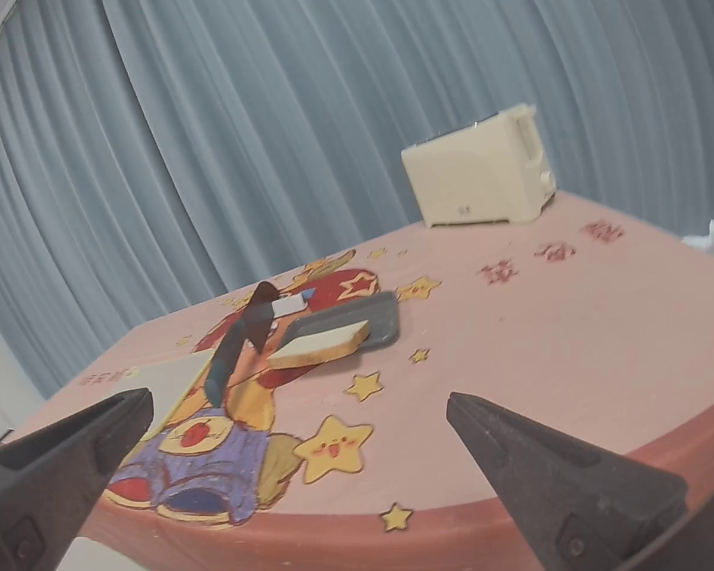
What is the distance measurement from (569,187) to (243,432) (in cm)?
131.6

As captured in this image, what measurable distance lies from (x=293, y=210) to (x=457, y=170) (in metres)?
0.809

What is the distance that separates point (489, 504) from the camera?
0.154 meters

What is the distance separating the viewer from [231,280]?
1288 millimetres

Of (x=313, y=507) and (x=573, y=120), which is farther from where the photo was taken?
(x=573, y=120)

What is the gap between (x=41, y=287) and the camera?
151.3 cm

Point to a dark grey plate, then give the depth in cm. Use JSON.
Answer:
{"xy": [371, 313], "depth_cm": 38.8}

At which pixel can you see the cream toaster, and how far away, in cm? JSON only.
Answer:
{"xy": [482, 172], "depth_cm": 44.2}

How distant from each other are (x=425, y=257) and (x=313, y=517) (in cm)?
38.8

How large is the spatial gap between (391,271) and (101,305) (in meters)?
1.875

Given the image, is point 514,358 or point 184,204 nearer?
point 514,358

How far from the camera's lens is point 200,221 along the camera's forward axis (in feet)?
3.858

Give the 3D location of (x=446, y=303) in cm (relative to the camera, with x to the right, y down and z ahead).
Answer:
(10.1, 2.2, 35.2)

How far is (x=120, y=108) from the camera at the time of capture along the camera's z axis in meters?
0.979

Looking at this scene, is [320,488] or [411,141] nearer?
[320,488]

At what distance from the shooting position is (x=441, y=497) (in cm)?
16.9

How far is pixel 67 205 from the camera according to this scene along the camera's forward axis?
1.216 metres

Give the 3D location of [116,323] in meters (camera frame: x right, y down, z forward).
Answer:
(-1.429, 0.272, 1.533)

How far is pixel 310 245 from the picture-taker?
1.224 metres

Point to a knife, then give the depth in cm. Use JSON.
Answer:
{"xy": [232, 352], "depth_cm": 33.5}
